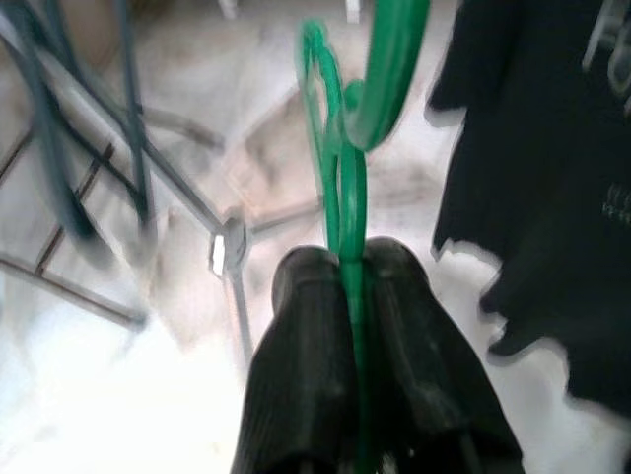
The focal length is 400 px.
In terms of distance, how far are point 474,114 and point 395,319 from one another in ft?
1.320

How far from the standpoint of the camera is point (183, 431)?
74.9 cm

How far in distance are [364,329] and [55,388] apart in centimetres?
97.8

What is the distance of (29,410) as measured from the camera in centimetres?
81.9

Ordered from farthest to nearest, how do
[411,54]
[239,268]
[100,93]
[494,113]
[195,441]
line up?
1. [195,441]
2. [239,268]
3. [494,113]
4. [100,93]
5. [411,54]

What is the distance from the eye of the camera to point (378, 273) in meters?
0.077

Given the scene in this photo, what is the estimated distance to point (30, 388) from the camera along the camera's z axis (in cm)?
83.6

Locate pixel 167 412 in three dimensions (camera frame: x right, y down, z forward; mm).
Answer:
(-294, 340, 768)

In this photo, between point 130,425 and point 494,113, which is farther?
point 130,425

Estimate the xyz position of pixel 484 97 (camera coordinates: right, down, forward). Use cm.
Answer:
(15.6, -13.1, 37.2)

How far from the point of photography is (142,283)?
2.899 ft

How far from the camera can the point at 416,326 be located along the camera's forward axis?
6.4 centimetres

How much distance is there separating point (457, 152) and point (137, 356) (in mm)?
727

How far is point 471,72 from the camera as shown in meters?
0.354

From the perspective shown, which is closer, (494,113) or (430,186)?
(494,113)

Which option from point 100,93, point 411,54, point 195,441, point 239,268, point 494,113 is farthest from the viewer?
point 195,441

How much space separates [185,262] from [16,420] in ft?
1.517

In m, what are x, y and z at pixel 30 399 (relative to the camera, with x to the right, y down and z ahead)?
(-0.603, 0.339, 0.827)

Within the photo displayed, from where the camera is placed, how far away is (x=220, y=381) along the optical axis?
2.530 ft

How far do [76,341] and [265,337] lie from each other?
96.6 cm

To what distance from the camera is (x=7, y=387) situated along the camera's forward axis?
84.7 centimetres

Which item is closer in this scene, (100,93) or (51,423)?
(100,93)

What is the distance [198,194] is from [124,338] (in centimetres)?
53.9
